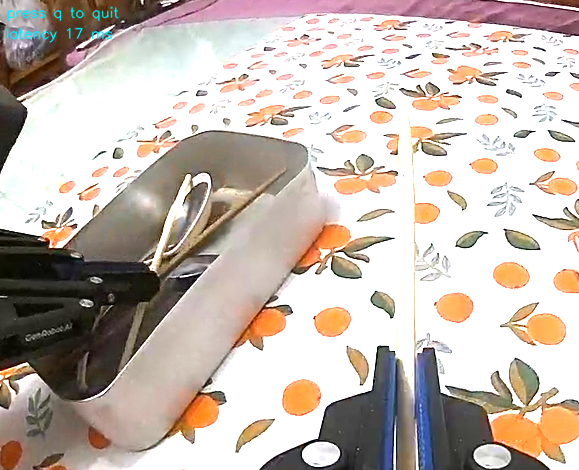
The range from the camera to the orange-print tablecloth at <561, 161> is 30.9 cm.
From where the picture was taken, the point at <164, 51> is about 78.9 cm away.
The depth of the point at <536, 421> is 17.9 cm.
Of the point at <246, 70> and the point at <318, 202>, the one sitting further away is the point at <246, 70>.
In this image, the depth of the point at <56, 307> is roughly 19.4 cm.
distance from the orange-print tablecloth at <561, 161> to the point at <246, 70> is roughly 41.1 cm
